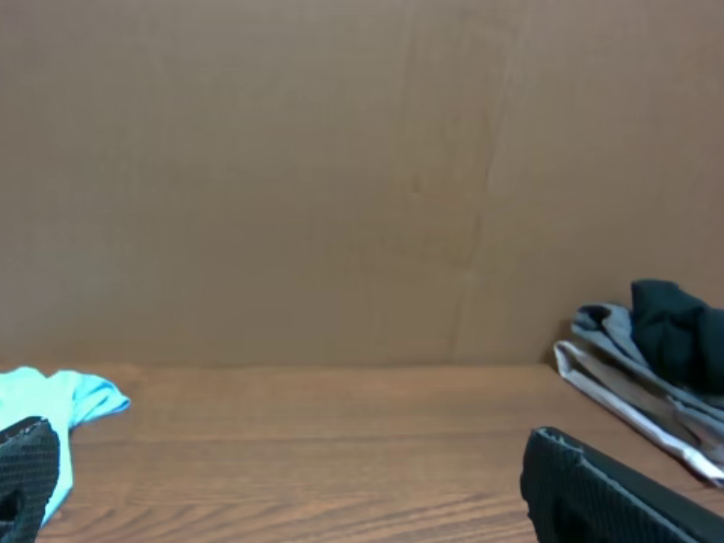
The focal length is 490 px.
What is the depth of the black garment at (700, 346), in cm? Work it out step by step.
Actual size ≈ 8.8 cm
Edge pixels: (682, 384), (718, 309)
Apparent size = √((718 − 682)² + (384 − 309)²) = 83 px
Distance = focal length × actual size / apparent size = 490 × 8.8 / 83 = 52.0 cm
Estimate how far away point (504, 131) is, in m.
0.61
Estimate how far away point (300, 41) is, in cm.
52.6
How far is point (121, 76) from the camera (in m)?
0.51
